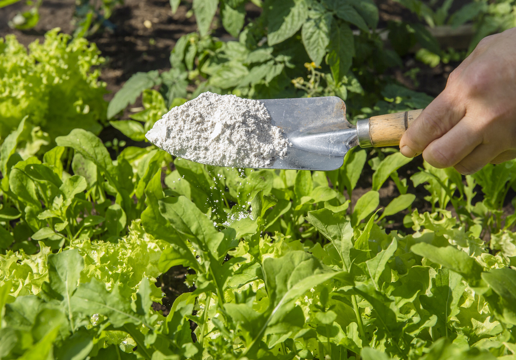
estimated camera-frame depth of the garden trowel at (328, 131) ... 47.9 cm
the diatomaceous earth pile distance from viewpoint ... 47.0 cm
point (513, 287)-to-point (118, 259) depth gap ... 12.3 cm
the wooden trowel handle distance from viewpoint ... 44.7 cm
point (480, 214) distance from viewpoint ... 60.1 cm
